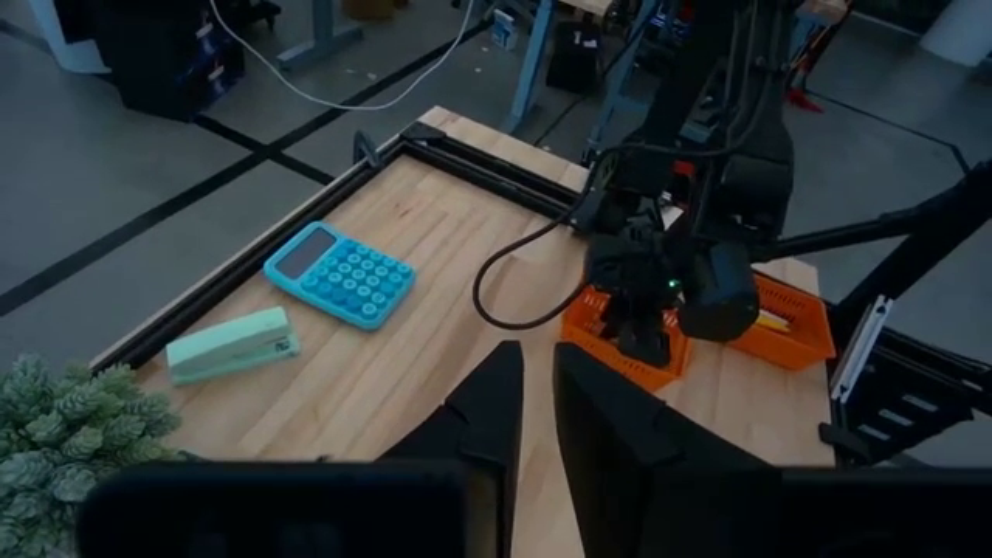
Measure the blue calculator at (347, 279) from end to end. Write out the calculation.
Real size ≈ 15.7 cm
Endpoints: (283, 247), (396, 303)
Size in pixels = √((396 − 283)² + (303 − 247)²) = 126 px
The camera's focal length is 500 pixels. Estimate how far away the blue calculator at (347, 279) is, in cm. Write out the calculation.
Distance = focal length × real size / size in pixels = 500 × 15.7 / 126 = 62.3 cm
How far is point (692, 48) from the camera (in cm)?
56.4
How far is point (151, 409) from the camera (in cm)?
36.1
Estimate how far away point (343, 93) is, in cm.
262.0
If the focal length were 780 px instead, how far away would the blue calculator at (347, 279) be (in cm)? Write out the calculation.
Distance = focal length × real size / size in pixels = 780 × 15.7 / 126 = 97.2 cm
